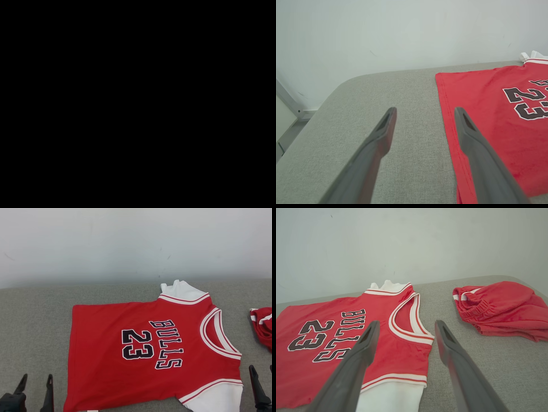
Estimate the camera's range to the jersey at <531, 142>. Roughly is fine.
Answer: 21 cm
Given 47 cm, is the point at <400, 159> nearer the camera than that? (Y/N)
Answer: Y
For this image, is the point at <336, 170> less than 50 cm away from the camera? (Y/N)
Answer: Y
Out of the point at <305, 106> and the point at <402, 151>, which one is the farther away?
Answer: the point at <305, 106>
From this vantage point, how far off is the point at <391, 98>? Roughly is fine.
Answer: 35 cm
how far away is the point at <284, 25> from the camera in this shot
Roughly is fine.
Answer: 56 cm
Let me know whether the point at <440, 71> is farther from the camera than 90 cm. (Y/N)
Answer: N
